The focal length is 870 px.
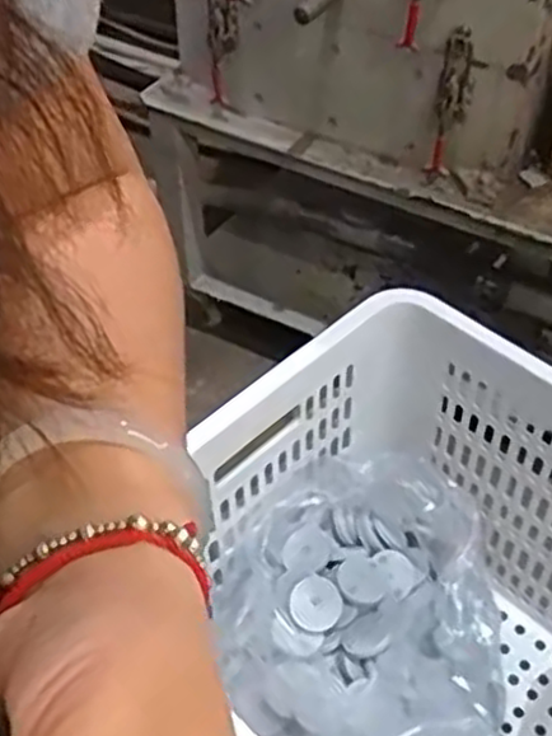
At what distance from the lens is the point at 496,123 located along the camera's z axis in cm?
102.3

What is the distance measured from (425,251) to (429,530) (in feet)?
2.545

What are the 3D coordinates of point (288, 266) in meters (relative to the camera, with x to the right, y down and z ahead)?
(0.022, -0.174, 1.486)

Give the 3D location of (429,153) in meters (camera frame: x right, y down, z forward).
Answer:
(0.192, -0.268, 1.074)

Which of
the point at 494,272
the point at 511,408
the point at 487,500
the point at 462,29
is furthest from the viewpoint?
the point at 494,272

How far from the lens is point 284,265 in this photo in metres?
1.489

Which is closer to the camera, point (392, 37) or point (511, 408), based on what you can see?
point (511, 408)

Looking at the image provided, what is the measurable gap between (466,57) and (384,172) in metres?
0.182

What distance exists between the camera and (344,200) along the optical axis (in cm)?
147.7

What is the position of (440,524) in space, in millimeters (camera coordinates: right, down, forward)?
(146, 139, 763)

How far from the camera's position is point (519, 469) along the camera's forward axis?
2.431 ft

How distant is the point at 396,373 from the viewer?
782 mm

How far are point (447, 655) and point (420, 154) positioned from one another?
2.084 ft

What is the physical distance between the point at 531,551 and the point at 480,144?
518mm

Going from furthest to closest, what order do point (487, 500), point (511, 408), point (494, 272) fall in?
point (494, 272)
point (487, 500)
point (511, 408)

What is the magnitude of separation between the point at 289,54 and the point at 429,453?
0.571 meters

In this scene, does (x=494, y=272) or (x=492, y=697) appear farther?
(x=494, y=272)

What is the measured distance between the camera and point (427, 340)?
73.4cm

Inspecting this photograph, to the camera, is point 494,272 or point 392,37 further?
point 494,272

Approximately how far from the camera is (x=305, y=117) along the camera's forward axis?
114.0 cm

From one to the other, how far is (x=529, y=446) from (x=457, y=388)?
0.078 metres

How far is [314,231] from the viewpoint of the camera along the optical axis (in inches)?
58.49

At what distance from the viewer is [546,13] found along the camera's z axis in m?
0.938
